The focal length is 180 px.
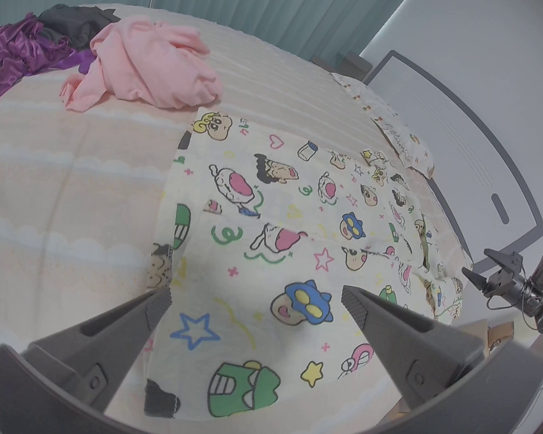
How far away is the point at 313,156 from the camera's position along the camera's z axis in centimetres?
26.1

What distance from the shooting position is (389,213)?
1.079 ft

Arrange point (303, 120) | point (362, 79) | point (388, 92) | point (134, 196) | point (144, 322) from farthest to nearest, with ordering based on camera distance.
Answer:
point (362, 79)
point (388, 92)
point (303, 120)
point (134, 196)
point (144, 322)

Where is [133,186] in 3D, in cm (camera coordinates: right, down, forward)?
(-11.5, -2.4, 12.7)

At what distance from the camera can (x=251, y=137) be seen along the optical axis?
0.212 meters

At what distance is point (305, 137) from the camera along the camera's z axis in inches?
11.80

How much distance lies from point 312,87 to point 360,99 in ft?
1.416

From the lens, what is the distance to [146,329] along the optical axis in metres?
0.065

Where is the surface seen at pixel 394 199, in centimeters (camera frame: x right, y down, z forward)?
(27.9, -3.4, 37.4)

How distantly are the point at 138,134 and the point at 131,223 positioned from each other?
0.334ft

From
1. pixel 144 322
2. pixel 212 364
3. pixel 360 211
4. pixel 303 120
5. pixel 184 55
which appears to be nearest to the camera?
pixel 144 322

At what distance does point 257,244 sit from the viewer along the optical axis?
144 mm

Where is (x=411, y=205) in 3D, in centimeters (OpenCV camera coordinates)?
(34.1, -2.2, 38.8)

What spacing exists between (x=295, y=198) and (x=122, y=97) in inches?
9.74

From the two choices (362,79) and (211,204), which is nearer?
(211,204)

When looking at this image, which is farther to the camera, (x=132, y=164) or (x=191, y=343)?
(x=132, y=164)

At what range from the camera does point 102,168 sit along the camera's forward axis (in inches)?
4.58

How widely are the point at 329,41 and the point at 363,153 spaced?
1.493m

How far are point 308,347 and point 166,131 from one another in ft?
0.802

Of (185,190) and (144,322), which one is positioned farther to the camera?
(185,190)

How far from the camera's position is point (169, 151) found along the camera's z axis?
15.9 cm

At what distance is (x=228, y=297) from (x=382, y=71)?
166.7 centimetres

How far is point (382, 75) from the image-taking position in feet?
3.287
